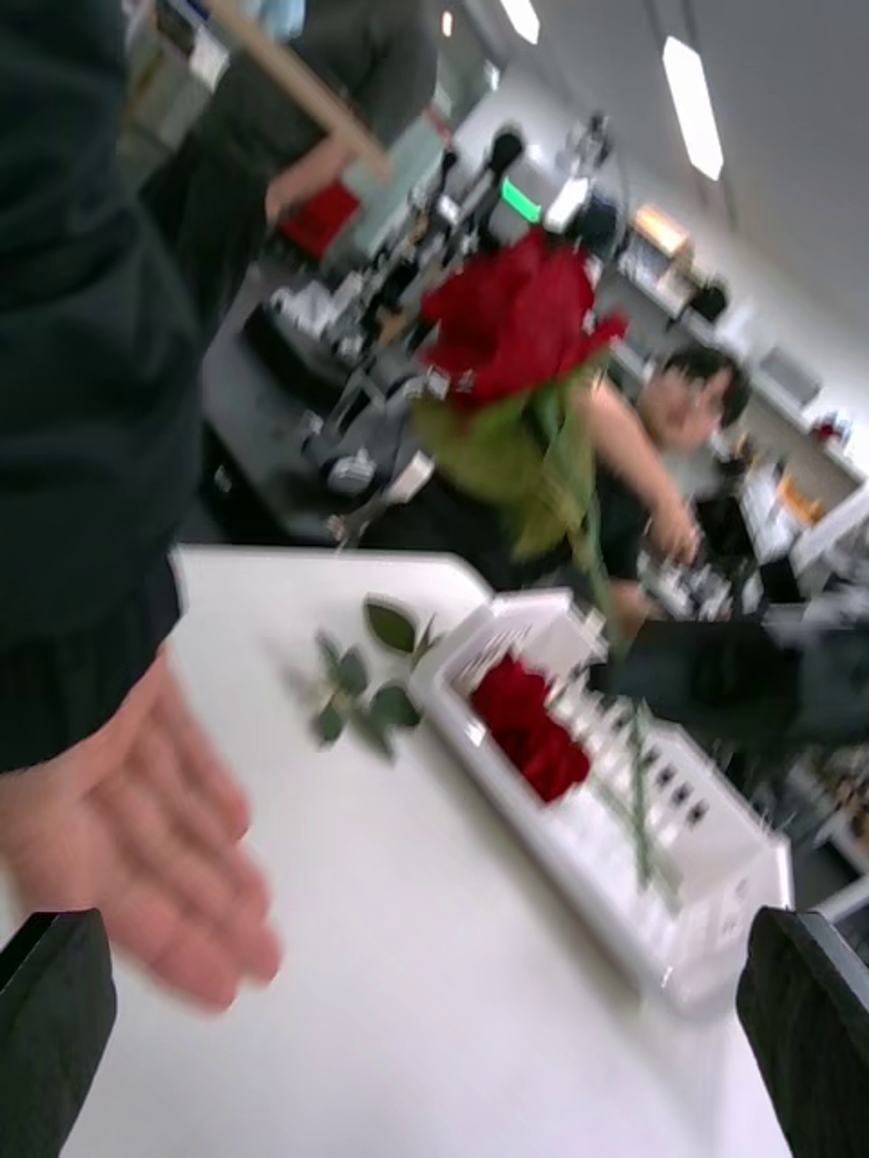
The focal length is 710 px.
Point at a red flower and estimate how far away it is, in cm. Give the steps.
Position in the image: (515, 706)
Opposite edges: (493, 670), (573, 786)
Apparent size = sqrt((573 - 493)**2 + (786 - 670)**2) = 141 px
True size ~ 13.1 cm
Depth = focal length * true size / apparent size = 710 * 13.1 / 141 = 66.0 cm
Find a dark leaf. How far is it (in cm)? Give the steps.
Position in the image: (397, 628)
Opposite edges: (367, 614), (415, 638)
Apparent size = sqrt((415 - 367)**2 + (638 - 614)**2) = 54 px
True size ~ 5.4 cm
Depth = focal length * true size / apparent size = 710 * 5.4 / 54 = 71.0 cm
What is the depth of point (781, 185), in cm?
435.3
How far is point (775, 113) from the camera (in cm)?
379.4
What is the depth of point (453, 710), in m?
0.620
